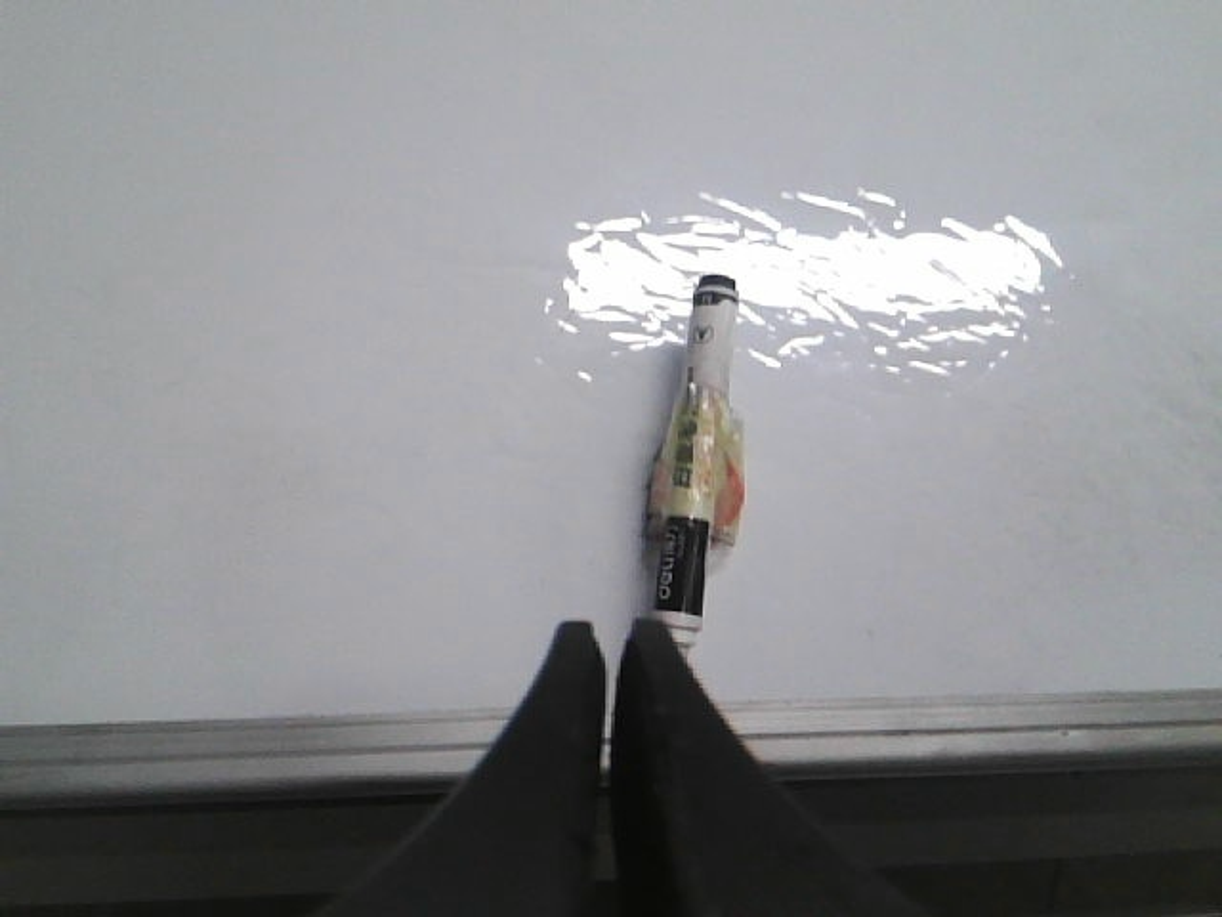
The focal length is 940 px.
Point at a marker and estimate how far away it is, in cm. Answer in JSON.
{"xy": [697, 469], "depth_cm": 28.3}
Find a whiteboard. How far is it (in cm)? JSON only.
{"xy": [350, 272], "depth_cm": 32.2}
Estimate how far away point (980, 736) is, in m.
0.289
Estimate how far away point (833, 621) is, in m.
0.299
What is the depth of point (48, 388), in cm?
29.7
